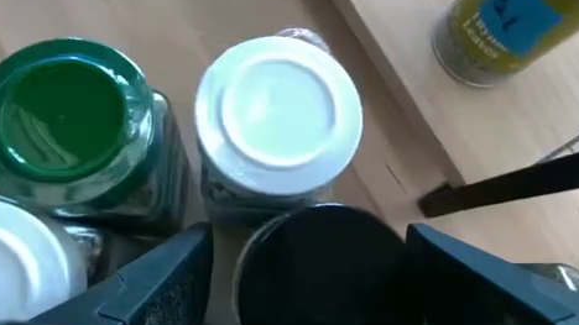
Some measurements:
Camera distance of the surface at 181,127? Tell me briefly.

The surface at 181,127 sits 20.3 centimeters from the camera.

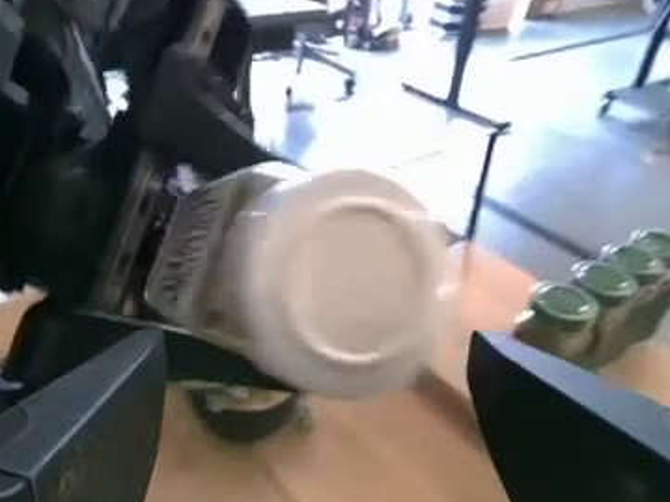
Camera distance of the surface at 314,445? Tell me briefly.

The surface at 314,445 sits 51.1 centimeters from the camera.

